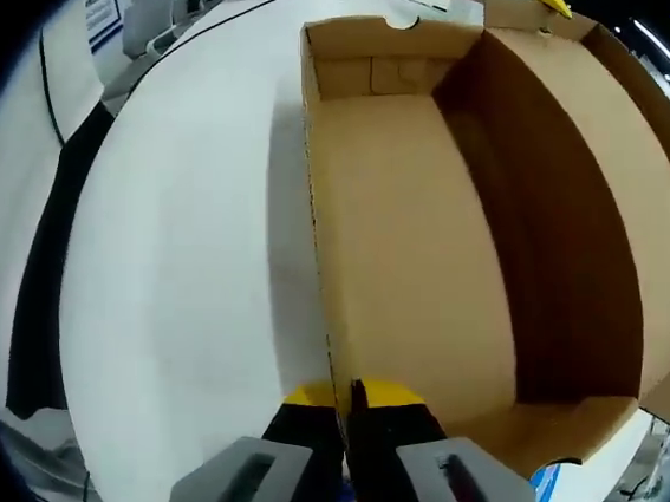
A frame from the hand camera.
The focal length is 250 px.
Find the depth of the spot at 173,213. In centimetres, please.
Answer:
16.1
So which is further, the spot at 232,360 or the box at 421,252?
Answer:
box at 421,252
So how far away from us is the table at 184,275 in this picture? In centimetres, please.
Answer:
14.7
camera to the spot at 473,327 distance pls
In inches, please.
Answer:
5.9
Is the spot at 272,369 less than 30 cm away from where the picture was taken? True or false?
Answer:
true
